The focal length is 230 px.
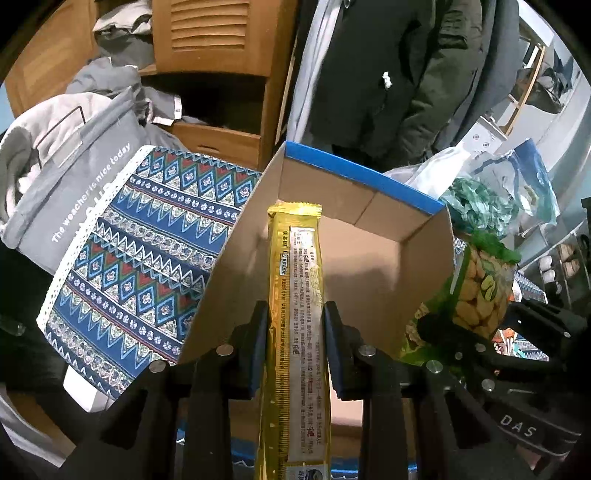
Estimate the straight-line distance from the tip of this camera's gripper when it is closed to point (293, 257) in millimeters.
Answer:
30

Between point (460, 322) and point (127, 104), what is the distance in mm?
528

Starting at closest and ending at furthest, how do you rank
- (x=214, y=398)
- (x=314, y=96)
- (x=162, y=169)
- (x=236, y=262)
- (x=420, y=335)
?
(x=214, y=398) < (x=420, y=335) < (x=236, y=262) < (x=162, y=169) < (x=314, y=96)

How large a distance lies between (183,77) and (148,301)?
79.6 centimetres

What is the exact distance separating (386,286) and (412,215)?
107mm

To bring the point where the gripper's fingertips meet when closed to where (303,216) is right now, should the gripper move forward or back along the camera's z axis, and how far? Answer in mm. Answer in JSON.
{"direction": "forward", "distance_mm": 25}

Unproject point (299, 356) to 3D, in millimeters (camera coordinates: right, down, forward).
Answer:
(2, 49, 96)

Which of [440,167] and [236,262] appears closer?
[236,262]

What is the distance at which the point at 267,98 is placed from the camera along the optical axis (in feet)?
1.704

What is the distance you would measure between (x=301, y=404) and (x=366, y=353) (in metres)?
0.037

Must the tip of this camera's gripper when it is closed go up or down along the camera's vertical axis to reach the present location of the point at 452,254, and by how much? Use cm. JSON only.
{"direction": "up", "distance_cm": 2.8}

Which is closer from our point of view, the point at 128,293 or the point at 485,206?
the point at 128,293

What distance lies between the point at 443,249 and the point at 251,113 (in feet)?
2.528

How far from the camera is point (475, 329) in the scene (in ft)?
0.285

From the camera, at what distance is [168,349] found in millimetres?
230

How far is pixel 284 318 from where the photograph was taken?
4.24 inches

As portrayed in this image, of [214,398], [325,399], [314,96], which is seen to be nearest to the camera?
[214,398]

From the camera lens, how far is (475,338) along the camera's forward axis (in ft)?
0.276

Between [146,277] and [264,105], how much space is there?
1.764 feet

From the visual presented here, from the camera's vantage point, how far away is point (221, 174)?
1.120 feet

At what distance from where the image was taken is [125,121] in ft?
0.921

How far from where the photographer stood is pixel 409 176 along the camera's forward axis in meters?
0.462

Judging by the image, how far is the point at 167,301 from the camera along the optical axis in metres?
0.259

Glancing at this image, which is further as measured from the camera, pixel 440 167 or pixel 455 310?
pixel 440 167

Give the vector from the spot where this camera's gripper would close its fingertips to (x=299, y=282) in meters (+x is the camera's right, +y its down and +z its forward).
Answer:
(0.003, -0.017, -0.008)

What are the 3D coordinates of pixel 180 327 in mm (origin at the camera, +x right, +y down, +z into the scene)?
(-143, 100, 249)

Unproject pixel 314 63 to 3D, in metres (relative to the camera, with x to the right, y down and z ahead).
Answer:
(0.046, -0.426, 0.390)
